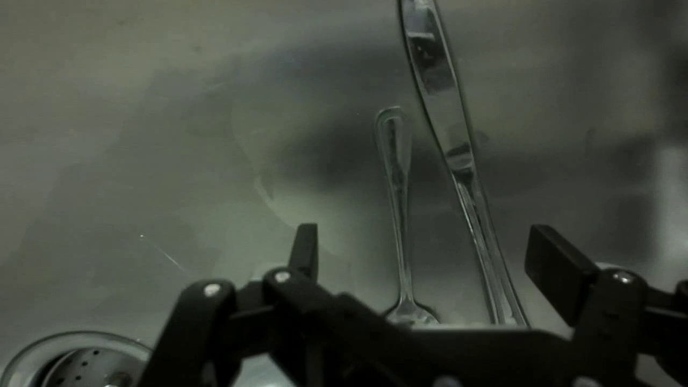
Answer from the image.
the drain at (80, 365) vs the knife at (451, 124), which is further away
The drain is more distant.

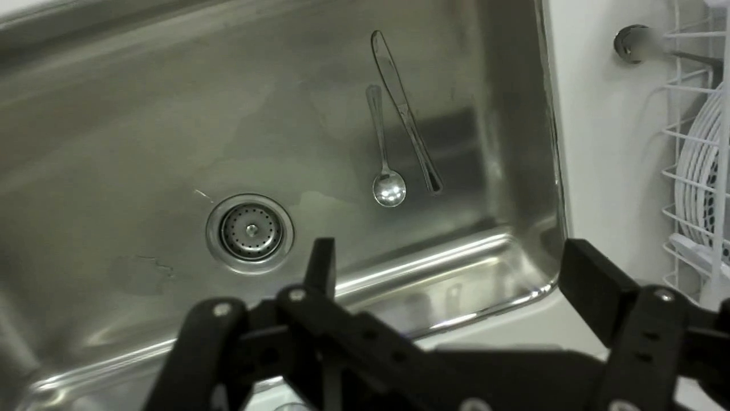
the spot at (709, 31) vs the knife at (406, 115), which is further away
The knife at (406, 115) is more distant.

